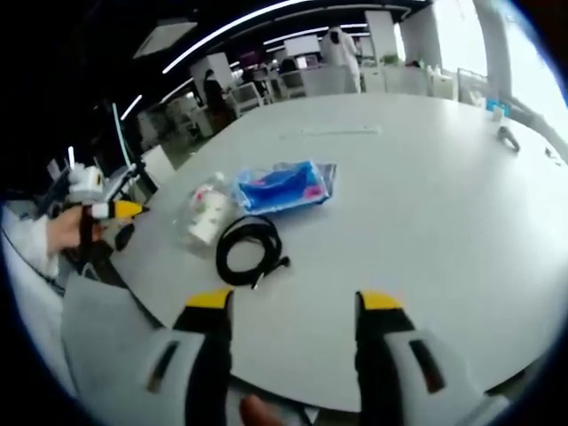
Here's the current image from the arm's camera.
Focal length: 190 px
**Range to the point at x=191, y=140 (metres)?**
About 3.953 metres

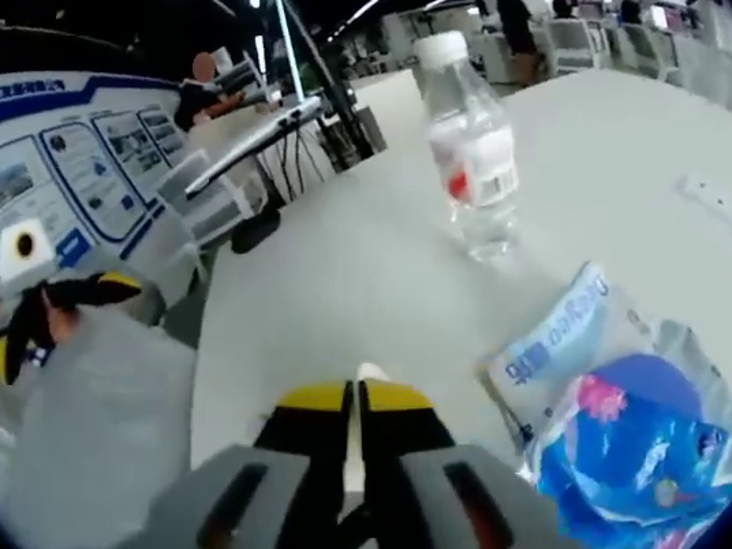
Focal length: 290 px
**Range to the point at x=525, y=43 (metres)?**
About 1.915 metres

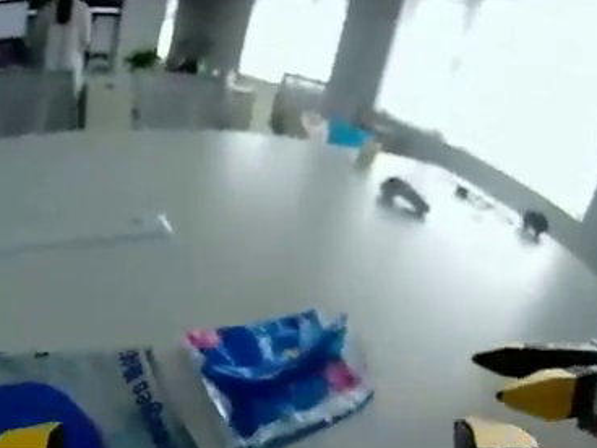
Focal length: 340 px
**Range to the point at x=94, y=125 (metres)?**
About 2.391 metres

